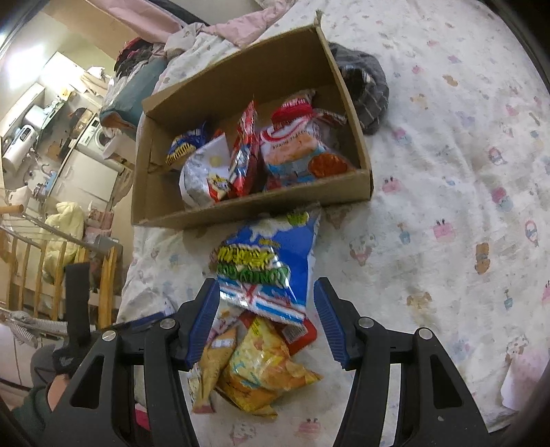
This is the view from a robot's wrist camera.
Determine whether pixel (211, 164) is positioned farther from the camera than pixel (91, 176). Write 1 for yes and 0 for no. 0
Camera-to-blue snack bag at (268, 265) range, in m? 0.163 metres.
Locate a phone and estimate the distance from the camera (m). No phone in this image.
